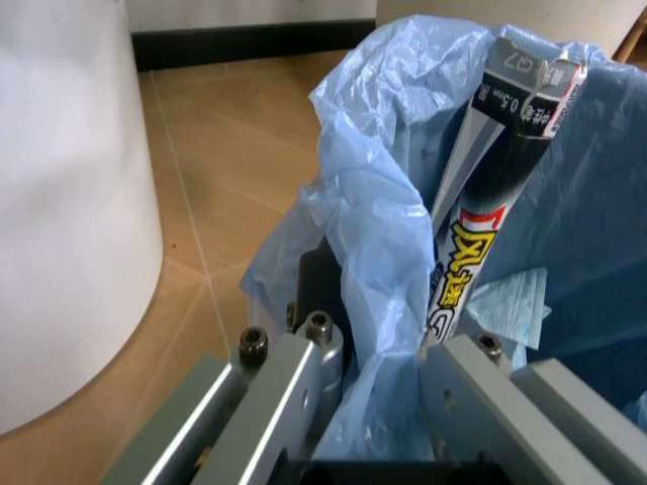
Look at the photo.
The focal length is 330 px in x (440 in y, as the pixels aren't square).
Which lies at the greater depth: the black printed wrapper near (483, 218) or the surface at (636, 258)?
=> surface at (636, 258)
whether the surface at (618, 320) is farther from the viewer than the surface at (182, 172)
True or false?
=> false
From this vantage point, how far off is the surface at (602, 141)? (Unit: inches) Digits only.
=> 6.6
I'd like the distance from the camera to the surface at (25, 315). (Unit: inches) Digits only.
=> 11.0
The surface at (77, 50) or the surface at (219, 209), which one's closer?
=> surface at (77, 50)
